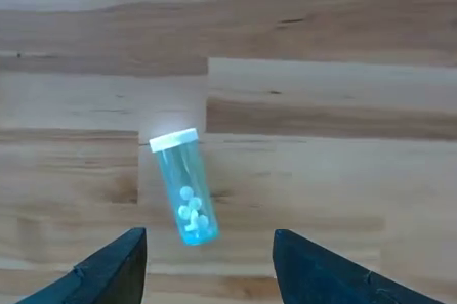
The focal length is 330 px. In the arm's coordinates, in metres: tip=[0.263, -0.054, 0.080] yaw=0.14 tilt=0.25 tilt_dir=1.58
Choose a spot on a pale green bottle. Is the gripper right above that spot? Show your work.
Pale green bottle: pixel (185, 188)
Going straight down, the gripper lands at: (198, 206)
Error right in the picture ≈ -0.008 m
Error up in the picture ≈ 0.010 m
Picture right, in the arm's axes = (cos(yaw), sin(yaw)) = (cos(0.14), sin(0.14)) = (0.990, 0.140)
Picture up, in the arm's axes = (-sin(yaw), cos(yaw)) = (-0.140, 0.990)
Move = error right × picture right + error up × picture up = -0.008 × (0.990, 0.140) + 0.010 × (-0.140, 0.990) = (-0.009, 0.009) m
Target = tip + move = (0.263, -0.054) + (-0.009, 0.009) = (0.254, -0.045) m
Distance to move = √((-0.009)² + 0.009²) = 0.013 m
Lined up (within 0.02 m)? 0.013 < 0.02, so yes
